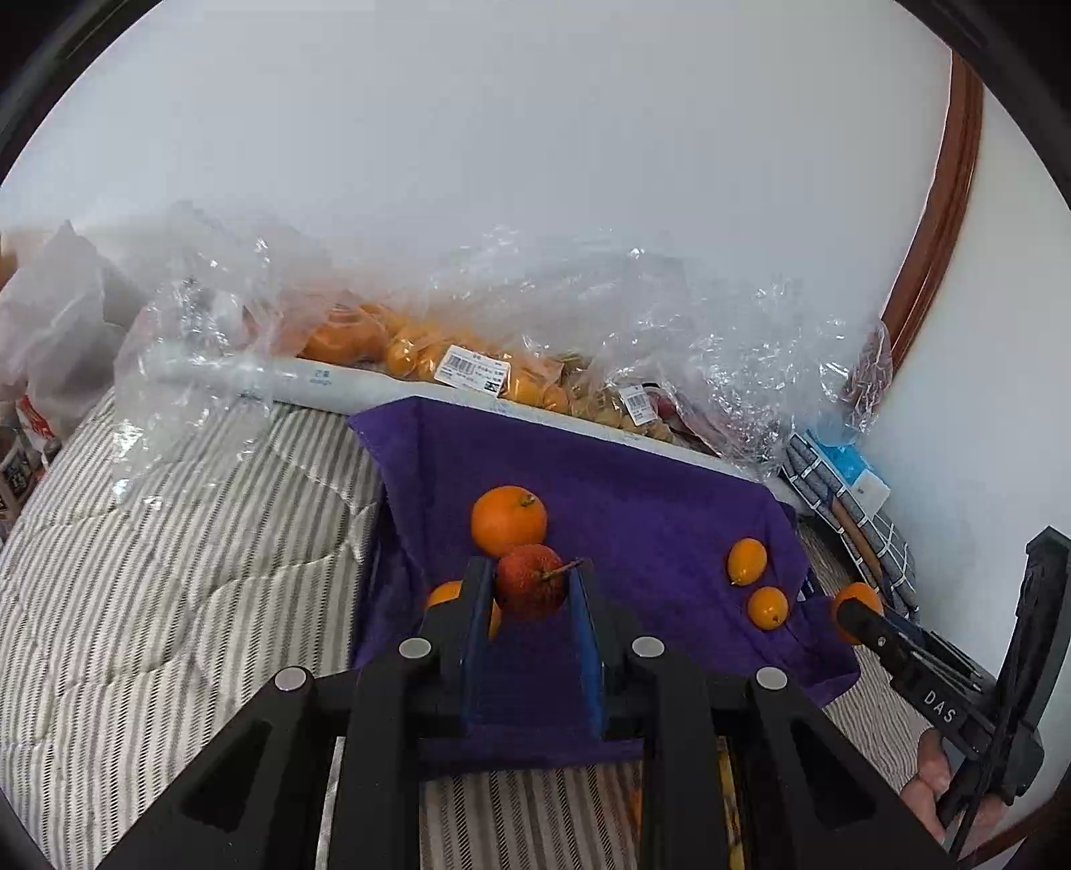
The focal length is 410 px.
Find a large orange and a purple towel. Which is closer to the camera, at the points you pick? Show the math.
Large orange: pixel (507, 514), depth ≈ 21.4 cm
Purple towel: pixel (656, 524), depth ≈ 29.5 cm
Comparison: 21.4 < 29.5
Closer to the camera: large orange
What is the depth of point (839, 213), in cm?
36.3
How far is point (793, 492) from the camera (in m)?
0.40
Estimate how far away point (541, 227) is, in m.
0.35
